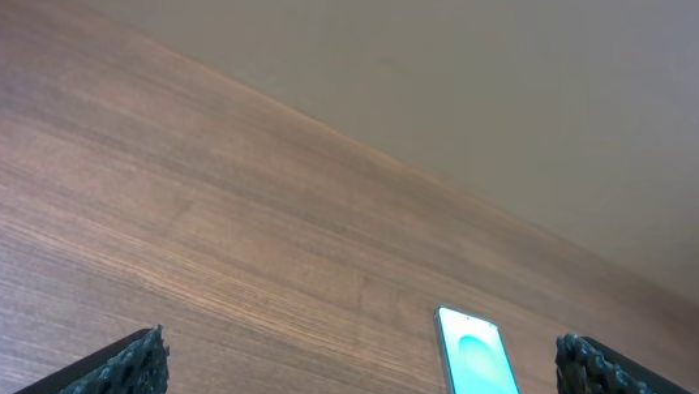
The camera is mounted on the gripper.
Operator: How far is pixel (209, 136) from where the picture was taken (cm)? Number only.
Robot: 45.7
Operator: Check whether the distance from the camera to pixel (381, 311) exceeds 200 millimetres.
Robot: Yes.
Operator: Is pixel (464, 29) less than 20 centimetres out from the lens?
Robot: No.
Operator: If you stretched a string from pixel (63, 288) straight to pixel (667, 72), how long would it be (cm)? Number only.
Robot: 70.0
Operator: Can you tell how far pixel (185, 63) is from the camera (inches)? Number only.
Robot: 22.3
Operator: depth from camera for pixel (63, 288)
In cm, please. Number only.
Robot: 25.7
